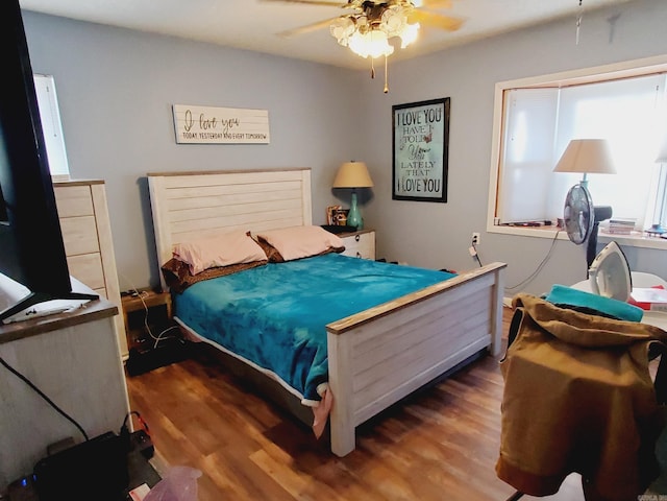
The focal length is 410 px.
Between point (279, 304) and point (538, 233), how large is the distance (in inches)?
93.3

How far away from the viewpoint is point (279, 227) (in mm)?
3934

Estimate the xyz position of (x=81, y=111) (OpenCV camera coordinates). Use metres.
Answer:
(-1.77, -0.98, 2.88)

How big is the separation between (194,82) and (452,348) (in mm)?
2859

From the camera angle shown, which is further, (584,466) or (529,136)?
(529,136)

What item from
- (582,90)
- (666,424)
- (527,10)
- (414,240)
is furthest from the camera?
(414,240)

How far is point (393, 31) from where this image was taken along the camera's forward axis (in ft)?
6.73

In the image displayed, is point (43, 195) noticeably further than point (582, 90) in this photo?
No

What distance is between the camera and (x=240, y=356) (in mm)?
2424

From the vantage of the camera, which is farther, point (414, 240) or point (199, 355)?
point (414, 240)

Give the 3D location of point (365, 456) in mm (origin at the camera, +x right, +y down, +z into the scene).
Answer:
(150, 971, 1933)

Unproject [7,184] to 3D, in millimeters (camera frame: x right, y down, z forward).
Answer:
(-915, -186, 1150)

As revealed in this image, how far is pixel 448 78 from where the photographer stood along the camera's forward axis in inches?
150

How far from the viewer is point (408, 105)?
4164mm

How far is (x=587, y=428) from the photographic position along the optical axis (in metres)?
1.10

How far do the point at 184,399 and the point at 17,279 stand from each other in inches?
57.1

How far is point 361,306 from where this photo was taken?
2301 millimetres

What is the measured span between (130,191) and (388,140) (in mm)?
2621

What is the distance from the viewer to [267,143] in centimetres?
389

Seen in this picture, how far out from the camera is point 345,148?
4.61 metres

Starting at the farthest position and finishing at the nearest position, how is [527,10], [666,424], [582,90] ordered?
[582,90], [527,10], [666,424]

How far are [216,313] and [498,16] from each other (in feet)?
9.38

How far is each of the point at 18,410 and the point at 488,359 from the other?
103 inches
